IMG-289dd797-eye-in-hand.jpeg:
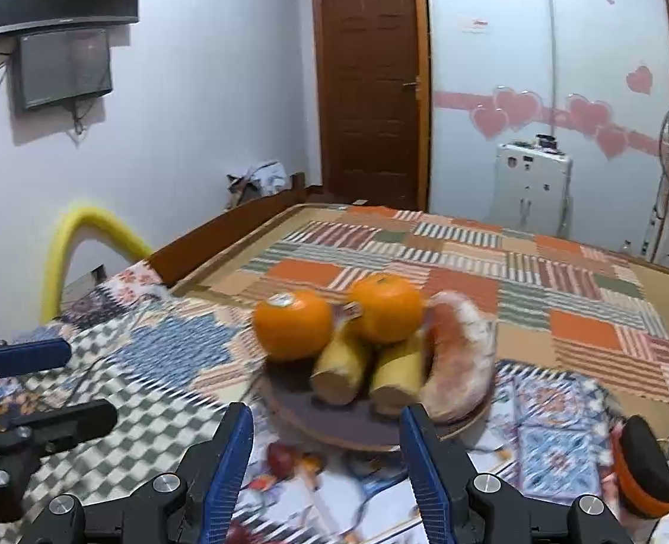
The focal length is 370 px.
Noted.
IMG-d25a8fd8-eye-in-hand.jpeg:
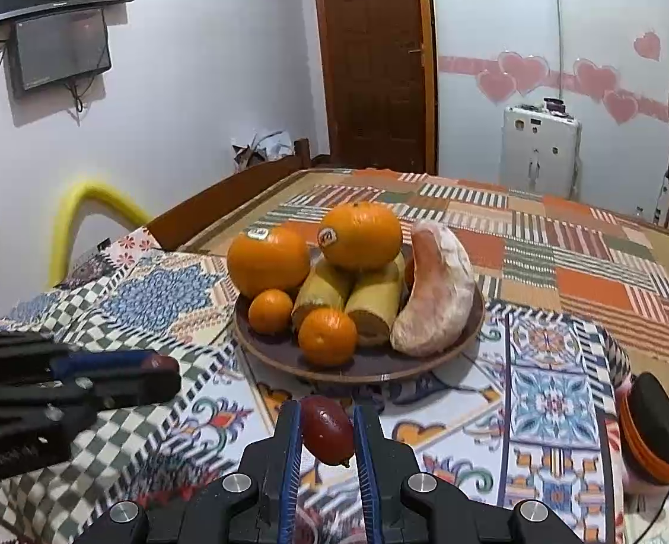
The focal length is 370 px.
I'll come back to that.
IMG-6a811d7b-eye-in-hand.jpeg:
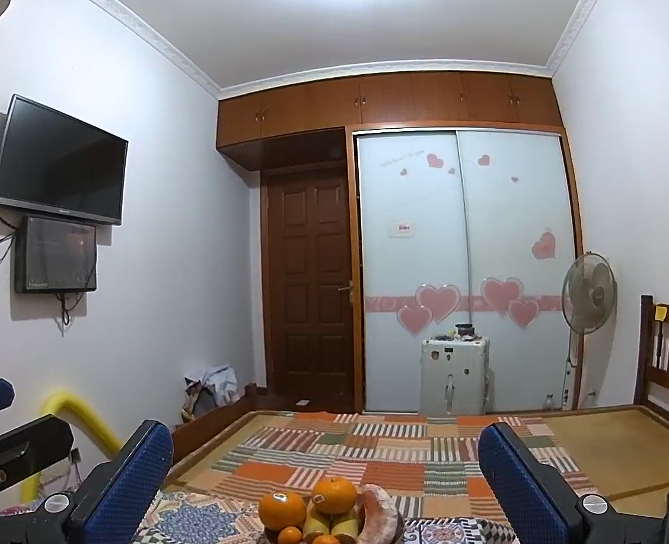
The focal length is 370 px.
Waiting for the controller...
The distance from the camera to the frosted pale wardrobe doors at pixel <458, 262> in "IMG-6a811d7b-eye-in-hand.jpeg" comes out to 228 cm.
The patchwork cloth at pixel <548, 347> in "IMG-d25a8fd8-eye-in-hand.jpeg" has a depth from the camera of 25 cm.
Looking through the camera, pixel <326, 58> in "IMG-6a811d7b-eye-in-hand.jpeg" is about 235 cm away.
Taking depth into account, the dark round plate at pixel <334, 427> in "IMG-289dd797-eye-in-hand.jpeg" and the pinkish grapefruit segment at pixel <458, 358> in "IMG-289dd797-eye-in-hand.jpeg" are 10 cm apart.
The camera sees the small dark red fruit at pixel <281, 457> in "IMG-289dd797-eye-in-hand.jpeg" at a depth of 22 cm.
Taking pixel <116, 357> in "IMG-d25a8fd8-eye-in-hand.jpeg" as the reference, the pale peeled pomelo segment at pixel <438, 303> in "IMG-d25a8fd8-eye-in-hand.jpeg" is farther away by 8 cm.
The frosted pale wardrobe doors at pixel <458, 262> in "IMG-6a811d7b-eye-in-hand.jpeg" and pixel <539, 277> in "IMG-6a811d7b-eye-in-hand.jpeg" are 56 cm apart.
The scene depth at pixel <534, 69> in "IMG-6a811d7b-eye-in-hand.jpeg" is 216 cm.
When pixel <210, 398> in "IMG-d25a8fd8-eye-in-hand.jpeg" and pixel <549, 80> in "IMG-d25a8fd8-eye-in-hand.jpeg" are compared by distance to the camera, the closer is pixel <210, 398> in "IMG-d25a8fd8-eye-in-hand.jpeg".
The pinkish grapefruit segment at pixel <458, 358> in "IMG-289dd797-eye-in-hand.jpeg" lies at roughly 25 cm from the camera.
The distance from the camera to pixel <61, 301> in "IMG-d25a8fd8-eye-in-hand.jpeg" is 39 cm.
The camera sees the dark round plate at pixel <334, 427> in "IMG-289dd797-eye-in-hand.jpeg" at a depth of 24 cm.
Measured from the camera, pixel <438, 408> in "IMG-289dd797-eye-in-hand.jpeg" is 24 cm away.
